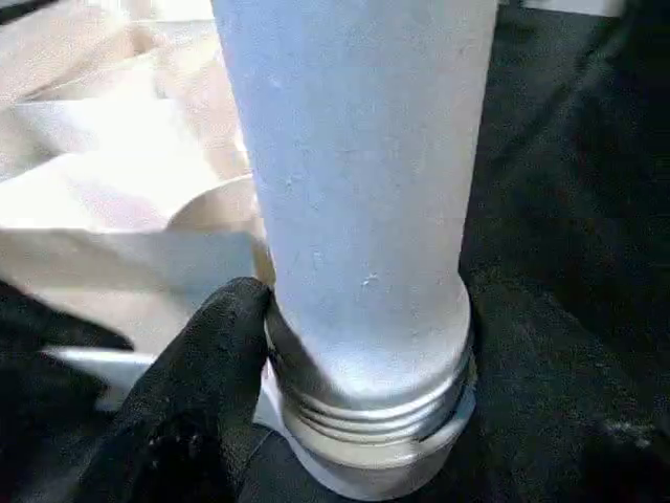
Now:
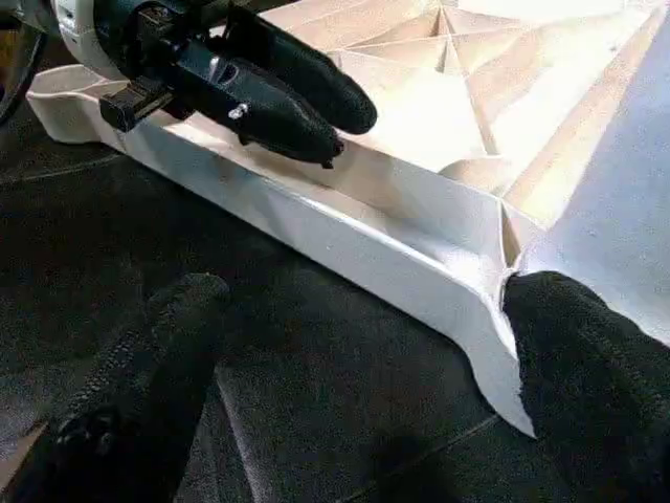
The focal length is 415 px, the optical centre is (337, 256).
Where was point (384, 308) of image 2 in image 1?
hidden
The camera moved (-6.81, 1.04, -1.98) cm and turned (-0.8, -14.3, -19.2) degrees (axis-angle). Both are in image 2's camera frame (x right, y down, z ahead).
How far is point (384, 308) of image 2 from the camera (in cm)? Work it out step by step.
In image 1: hidden, so can't triangulate
Depth: about 22.4 cm
